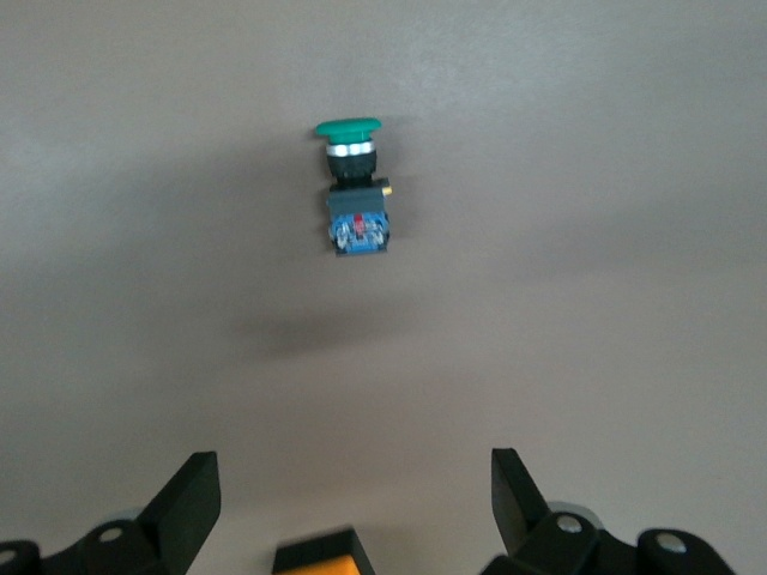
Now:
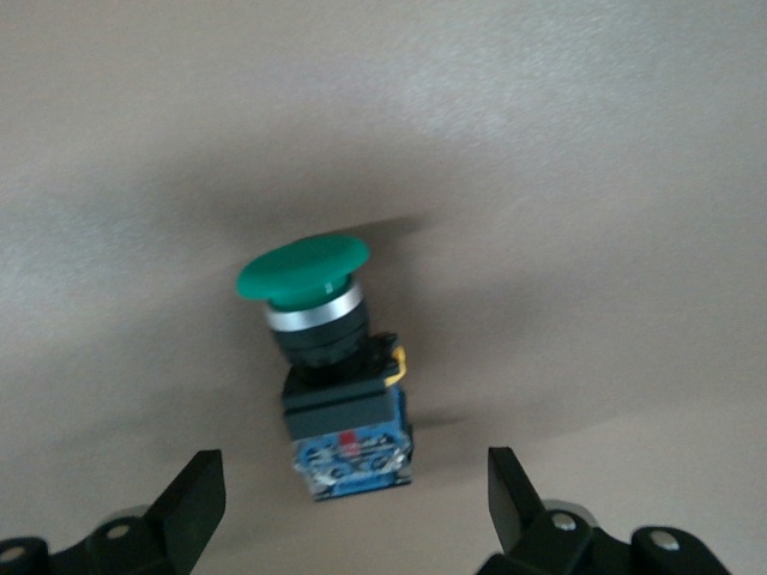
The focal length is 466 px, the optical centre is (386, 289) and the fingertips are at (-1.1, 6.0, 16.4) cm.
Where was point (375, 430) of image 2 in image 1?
[372, 215]
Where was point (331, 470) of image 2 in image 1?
[347, 236]
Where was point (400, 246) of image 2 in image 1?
[396, 130]
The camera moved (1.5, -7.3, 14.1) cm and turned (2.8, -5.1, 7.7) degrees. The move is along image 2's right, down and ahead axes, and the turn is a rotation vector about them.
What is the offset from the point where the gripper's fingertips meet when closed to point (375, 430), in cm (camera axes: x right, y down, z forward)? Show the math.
Same point in image 1: (372, 215)
Lens distortion: small
Without the rotation = (372, 215) rotated by (-2.8, 5.1, -7.7) degrees = (405, 238)
Shift in y = 238 − 430 = -192 px
Pixels from centre = 238 − 289 = -51 px
Depth = (focal length × move down − pixels from centre × move ahead) / shift = (466 × (-7.3) − (-51) × 14.1) / (-192) = (-3401.8 − (-719.1)) / (-192) = -2682.7 / (-192) = 14.0 cm
Right of the camera = (x − centre x) × depth / focal length = (375 − 386) × 14.0 / 466 = -0.3 cm
Down from the camera = (y − centre y) × depth / focal length = (430 − 289) × 14.0 / 466 = 4.2 cm
Offset = (right, down, depth) − fingertips = (-0.3, 4.2, 14.0) − (-1.1, 6.0, 16.4) = (0.8, -1.8, -2.4) cm
Between the fingers? no
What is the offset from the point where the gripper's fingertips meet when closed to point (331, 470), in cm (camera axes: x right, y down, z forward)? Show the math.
Same point in image 1: (347, 236)
Lens distortion: small
Without the rotation = (347, 236) rotated by (-2.8, 5.1, -7.7) degrees = (383, 262)
Shift in y = 262 − 470 = -208 px
Pixels from centre = 262 − 289 = -27 px
Depth = (focal length × move down − pixels from centre × move ahead) / shift = (466 × (-7.3) − (-27) × 14.1) / (-208) = (-3401.8 − (-380.7)) / (-208) = -3021.1 / (-208) = 14.5 cm
Right of the camera = (x − centre x) × depth / focal length = (331 − 386) × 14.5 / 466 = -1.7 cm
Down from the camera = (y − centre y) × depth / focal length = (470 − 289) × 14.5 / 466 = 5.6 cm
Offset = (right, down, depth) − fingertips = (-1.7, 5.6, 14.5) − (-1.1, 6.0, 16.4) = (-0.6, -0.4, -1.9) cm
Between the fingers? yes
